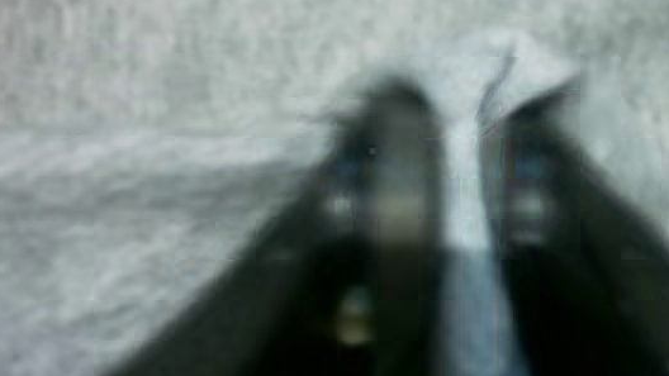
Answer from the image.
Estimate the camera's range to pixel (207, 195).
roughly 0.143 m

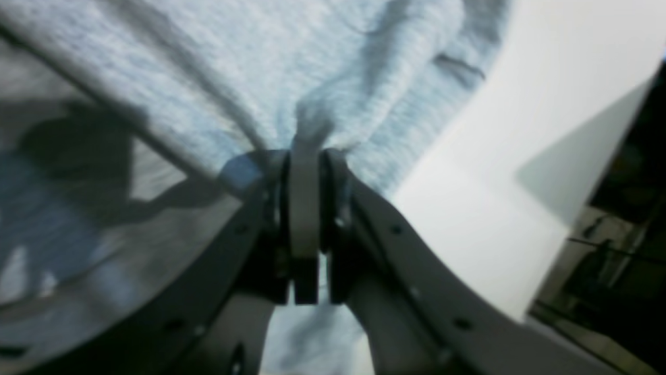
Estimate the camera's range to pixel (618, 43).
roughly 0.301 m

